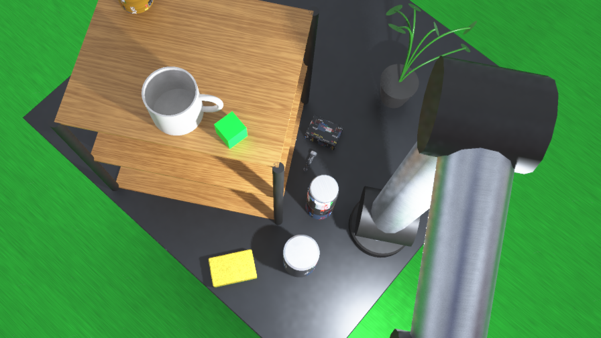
What's the spatial distance between the mug at column 174, row 98 and the box at column 324, row 132?
Options: 4.4 feet | 0.9 feet | 2.6 feet | 1.5 feet
-> 1.5 feet
So which is further, the spot at pixel column 184, row 271 or the spot at pixel column 141, row 21?
Options: the spot at pixel column 141, row 21 | the spot at pixel column 184, row 271
-> the spot at pixel column 184, row 271
When you look at this picture and think about how far things are from the camera, which would you say is nearer, the jar at column 321, row 196 or the mug at column 174, row 98?
Options: the jar | the mug
-> the mug
More than 2 feet between the camera and the spot at pixel column 379, row 200?
Options: Yes | No
-> Yes
distance camera the box at column 324, row 132
Options: 4.5 feet | 1.8 feet | 2.9 feet | 1.2 feet
-> 4.5 feet
